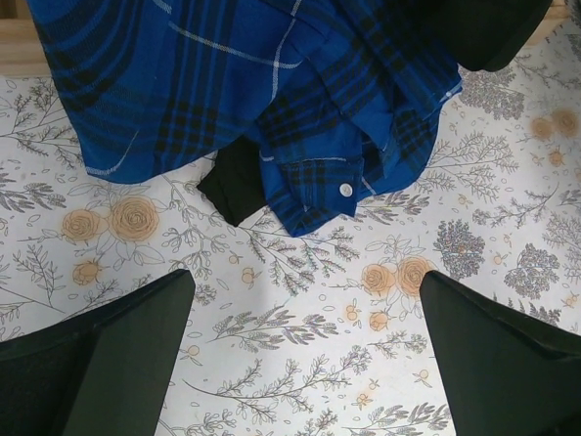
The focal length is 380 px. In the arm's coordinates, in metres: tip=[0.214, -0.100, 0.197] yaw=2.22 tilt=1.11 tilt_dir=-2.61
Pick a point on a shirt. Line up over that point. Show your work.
Shirt: pixel (331, 78)
Spot straight below the gripper: (257, 300)
Gap right in the image ≈ 0.032 m
Gap up in the image ≈ 0.139 m
Image right, in the arm's axes = (cos(yaw), sin(yaw)) = (cos(2.22), sin(2.22)) = (-0.605, 0.797)
Image up, in the arm's axes = (-sin(yaw), cos(yaw)) = (-0.797, -0.605)
Move = gap right · image right + gap up · image up = 0.032 · (-0.605, 0.797) + 0.139 · (-0.797, -0.605) = (-0.130, -0.059) m
Target = tip + move = (0.214, -0.100) + (-0.130, -0.059) = (0.084, -0.159) m
Length of the move = √((-0.130)² + (-0.059)²) = 0.143 m
Lined up already (within 0.02 m)? 0.143 ≥ 0.02, so no
